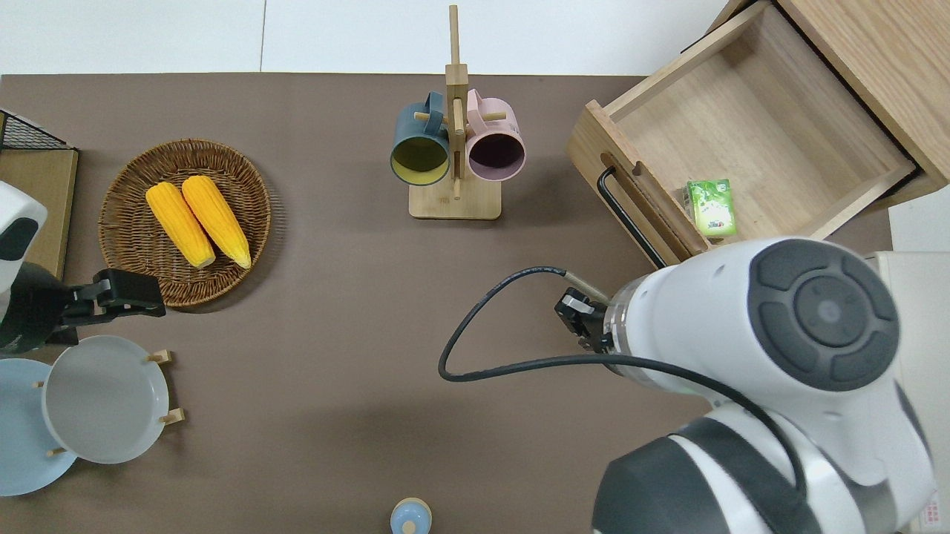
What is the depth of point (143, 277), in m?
0.463
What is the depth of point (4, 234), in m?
0.337
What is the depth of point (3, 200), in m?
0.343
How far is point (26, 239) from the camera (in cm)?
35.3
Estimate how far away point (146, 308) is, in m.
0.481
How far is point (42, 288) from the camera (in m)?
0.390
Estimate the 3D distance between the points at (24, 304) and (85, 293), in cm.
5.6
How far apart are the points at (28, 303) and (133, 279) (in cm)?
8.2
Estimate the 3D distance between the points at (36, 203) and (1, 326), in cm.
9.2
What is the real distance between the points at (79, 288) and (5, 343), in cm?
6.7
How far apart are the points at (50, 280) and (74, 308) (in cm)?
3.0
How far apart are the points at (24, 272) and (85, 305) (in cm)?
5.4
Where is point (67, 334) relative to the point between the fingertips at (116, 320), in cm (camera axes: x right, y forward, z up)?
-4.0, -1.2, -1.2
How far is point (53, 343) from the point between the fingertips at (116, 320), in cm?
5.2
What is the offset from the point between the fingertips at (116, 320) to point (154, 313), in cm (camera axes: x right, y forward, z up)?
4.9, -1.7, 0.9
